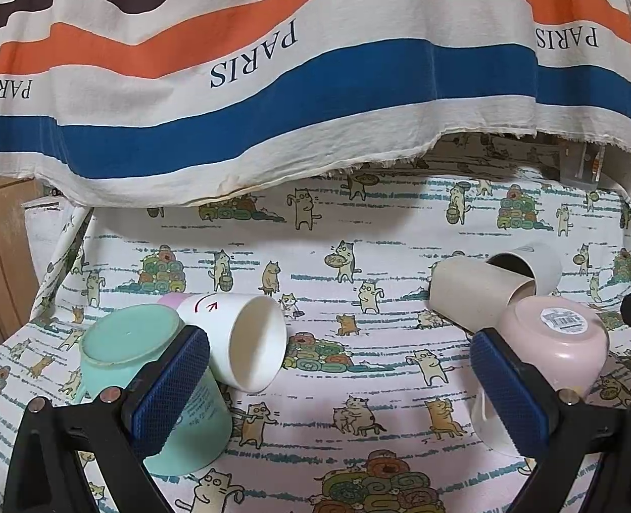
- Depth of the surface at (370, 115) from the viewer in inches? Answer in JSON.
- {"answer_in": 9.7}
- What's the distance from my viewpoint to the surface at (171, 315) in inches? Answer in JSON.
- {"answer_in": 7.0}
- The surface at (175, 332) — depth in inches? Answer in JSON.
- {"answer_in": 6.3}
